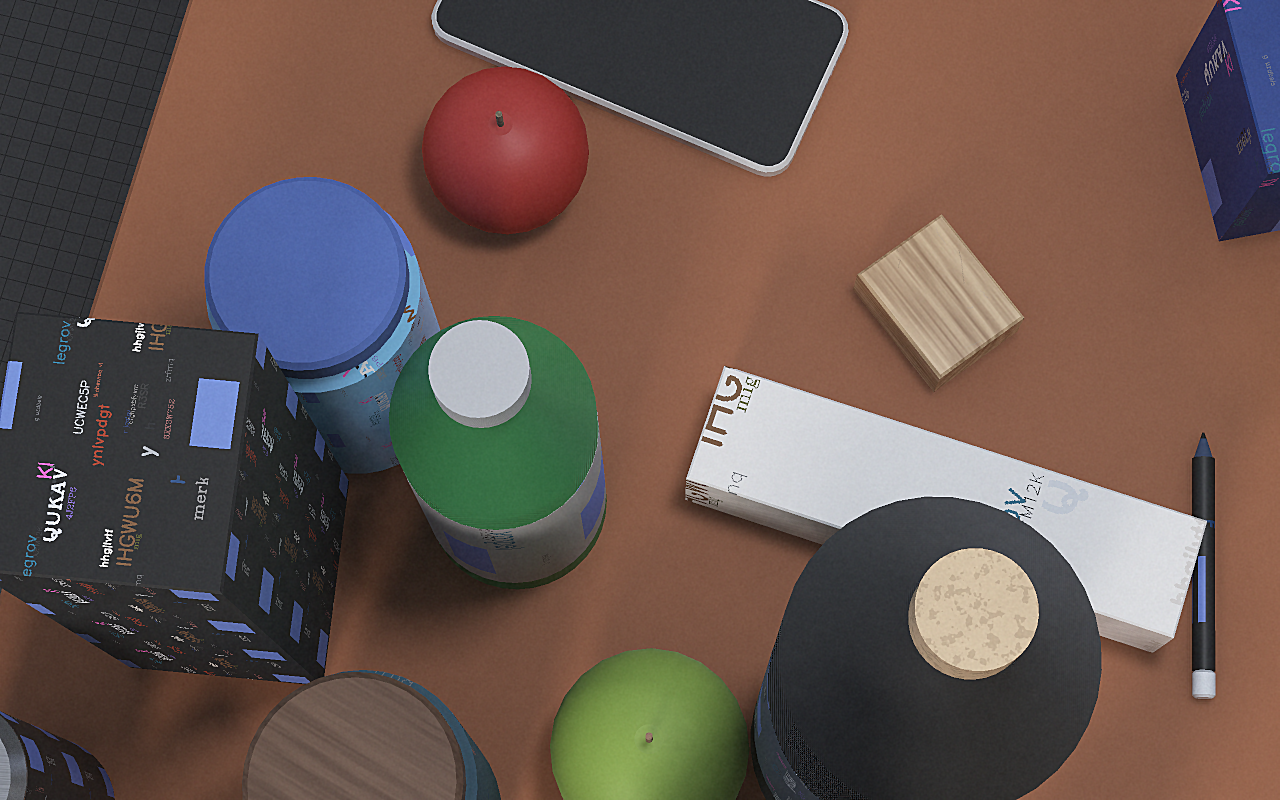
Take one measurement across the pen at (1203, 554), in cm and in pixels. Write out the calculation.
Actual span ~ 10.0 cm
Edge pixels: (1203, 432), (1203, 698)
Apparent span = 698 - 432 = 266 px
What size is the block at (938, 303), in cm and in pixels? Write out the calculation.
Actual span ~ 5.2 cm
Edge pixels: (895, 248), (981, 357)
Apparent span = sqrt((981 - 895)**2 + (357 - 248)**2) = 139 px
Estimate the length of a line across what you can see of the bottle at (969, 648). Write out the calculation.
Actual span ~ 8.8 cm
Edge pixels: (773, 648), (1100, 648)
Apparent span = 1100 - 773 = 327 px
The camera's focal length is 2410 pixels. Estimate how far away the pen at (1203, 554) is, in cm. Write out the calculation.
Distance = focal length * actual span / apparent span = 2410 * 10.0 / 266 = 90.6 cm
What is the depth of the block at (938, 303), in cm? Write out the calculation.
Distance = focal length * actual span / apparent span = 2410 * 5.2 / 139 = 90.2 cm
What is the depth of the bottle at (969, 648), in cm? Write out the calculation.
Distance = focal length * actual span / apparent span = 2410 * 8.8 / 327 = 64.9 cm
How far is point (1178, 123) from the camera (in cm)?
94.2
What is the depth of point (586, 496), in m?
0.814
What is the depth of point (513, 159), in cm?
88.2
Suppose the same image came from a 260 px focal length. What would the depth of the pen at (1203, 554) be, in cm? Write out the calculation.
Distance = focal length * actual span / apparent span = 260 * 10.0 / 266 = 9.8 cm
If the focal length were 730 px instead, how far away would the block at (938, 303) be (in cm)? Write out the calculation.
Distance = focal length * actual span / apparent span = 730 * 5.2 / 139 = 27.3 cm
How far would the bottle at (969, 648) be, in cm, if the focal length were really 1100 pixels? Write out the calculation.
Distance = focal length * actual span / apparent span = 1100 * 8.8 / 327 = 29.6 cm
